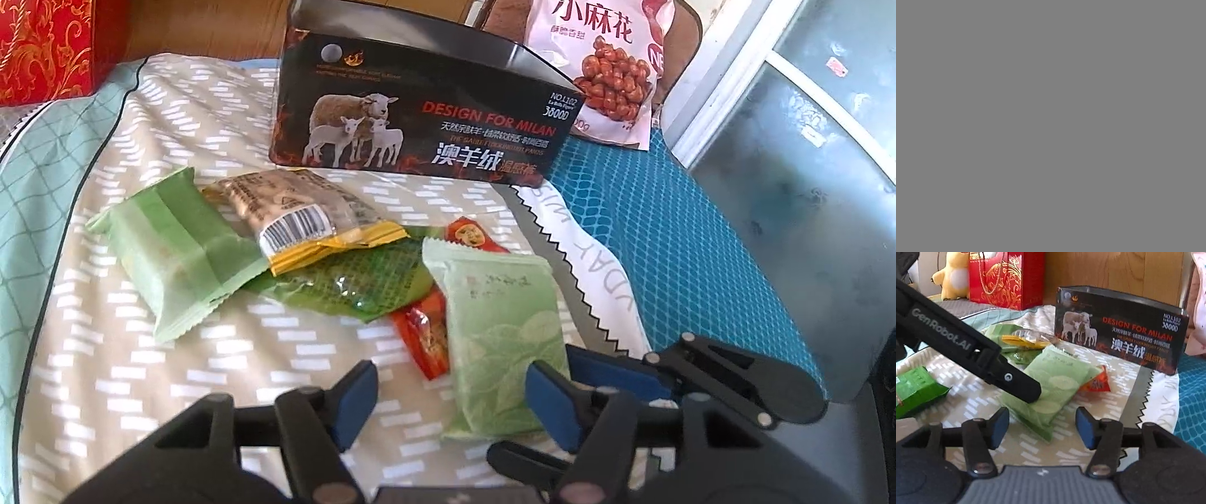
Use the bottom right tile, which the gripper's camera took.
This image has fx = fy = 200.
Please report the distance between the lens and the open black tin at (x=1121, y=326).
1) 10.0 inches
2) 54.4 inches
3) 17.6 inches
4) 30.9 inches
1) 10.0 inches
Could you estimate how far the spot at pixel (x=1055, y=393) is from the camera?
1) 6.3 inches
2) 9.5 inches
1) 6.3 inches
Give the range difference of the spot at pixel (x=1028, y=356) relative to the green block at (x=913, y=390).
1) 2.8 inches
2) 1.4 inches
1) 2.8 inches
